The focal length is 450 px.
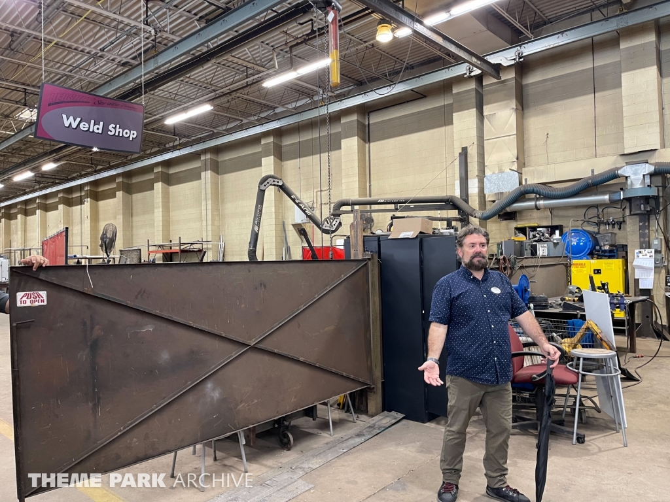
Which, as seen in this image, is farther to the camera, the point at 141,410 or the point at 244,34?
the point at 244,34

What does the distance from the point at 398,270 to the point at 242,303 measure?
4.79 feet

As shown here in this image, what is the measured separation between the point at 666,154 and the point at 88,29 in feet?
34.7

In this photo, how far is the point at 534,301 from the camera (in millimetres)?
5820

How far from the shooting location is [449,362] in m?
2.65

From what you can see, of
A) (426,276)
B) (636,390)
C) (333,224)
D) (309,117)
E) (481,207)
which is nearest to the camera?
(426,276)

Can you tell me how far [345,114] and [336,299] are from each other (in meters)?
9.02

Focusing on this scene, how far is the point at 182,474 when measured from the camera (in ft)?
9.98

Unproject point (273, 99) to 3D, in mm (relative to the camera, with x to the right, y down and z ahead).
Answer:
(-1720, -4259, 12773)

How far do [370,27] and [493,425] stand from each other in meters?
8.20

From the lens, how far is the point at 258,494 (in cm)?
269

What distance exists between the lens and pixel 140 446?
103 inches

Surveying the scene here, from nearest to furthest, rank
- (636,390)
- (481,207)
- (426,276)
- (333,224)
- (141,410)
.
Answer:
(141,410) < (426,276) < (636,390) < (333,224) < (481,207)

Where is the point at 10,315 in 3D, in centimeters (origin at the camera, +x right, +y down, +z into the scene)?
(-159, 32, 223)

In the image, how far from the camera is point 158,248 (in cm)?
1678

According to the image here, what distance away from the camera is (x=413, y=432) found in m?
3.62

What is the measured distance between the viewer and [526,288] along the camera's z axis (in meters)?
6.16

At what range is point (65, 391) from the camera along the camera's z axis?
238 centimetres

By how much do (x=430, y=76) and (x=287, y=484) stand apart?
871cm

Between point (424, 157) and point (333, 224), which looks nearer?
point (333, 224)

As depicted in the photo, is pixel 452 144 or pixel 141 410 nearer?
pixel 141 410

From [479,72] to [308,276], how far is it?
7277mm

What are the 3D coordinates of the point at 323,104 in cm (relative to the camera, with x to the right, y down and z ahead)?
(-28, -363, 1127)
